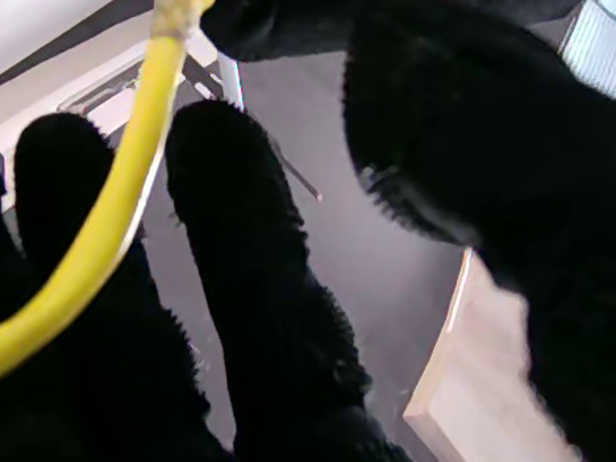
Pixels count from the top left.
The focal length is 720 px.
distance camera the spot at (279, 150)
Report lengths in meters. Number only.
0.885

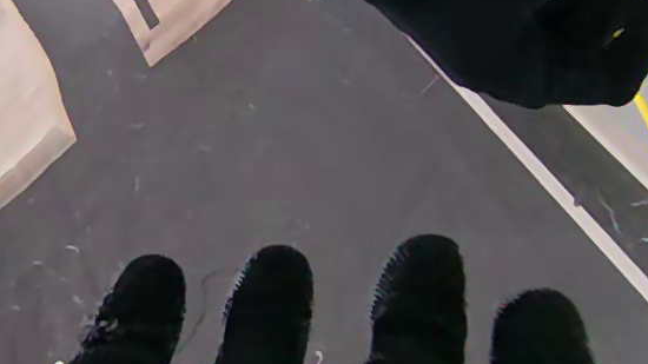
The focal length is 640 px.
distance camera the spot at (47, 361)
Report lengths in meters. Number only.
0.814

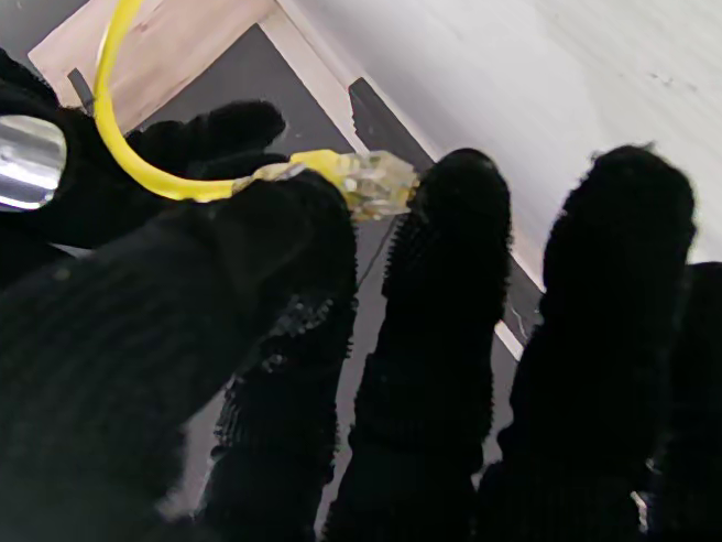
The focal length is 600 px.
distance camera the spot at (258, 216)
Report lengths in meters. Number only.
0.085

